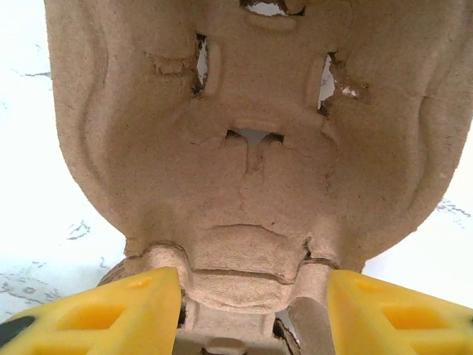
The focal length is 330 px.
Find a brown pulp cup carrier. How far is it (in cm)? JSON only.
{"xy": [349, 170], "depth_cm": 11.0}
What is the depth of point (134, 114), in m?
0.092
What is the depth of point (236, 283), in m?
0.097
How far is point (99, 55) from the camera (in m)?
0.079
